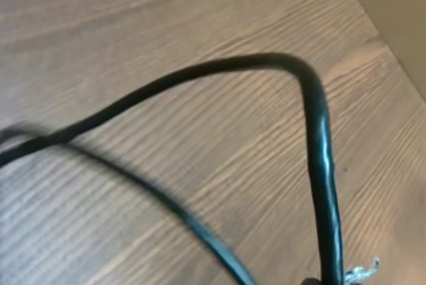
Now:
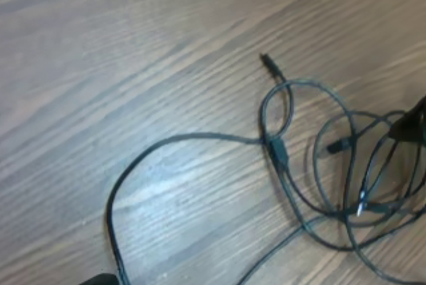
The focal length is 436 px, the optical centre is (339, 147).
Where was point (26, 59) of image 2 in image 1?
out of view
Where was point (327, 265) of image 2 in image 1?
out of view
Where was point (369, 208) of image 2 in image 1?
out of view
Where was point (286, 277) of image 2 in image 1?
out of view
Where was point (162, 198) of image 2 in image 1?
out of view
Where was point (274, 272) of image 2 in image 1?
out of view
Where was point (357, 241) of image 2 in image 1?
out of view
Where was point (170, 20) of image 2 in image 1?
out of view
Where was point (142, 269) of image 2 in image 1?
out of view
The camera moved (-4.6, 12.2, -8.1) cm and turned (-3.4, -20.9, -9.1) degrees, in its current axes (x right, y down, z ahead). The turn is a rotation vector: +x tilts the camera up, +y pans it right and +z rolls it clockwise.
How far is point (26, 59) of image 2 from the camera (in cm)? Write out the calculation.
Match in image 1: out of view, so can't triangulate
Estimated depth ≈ 39.9 cm
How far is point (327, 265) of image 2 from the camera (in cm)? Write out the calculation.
Match in image 1: out of view, so can't triangulate
Estimated depth ≈ 49.5 cm
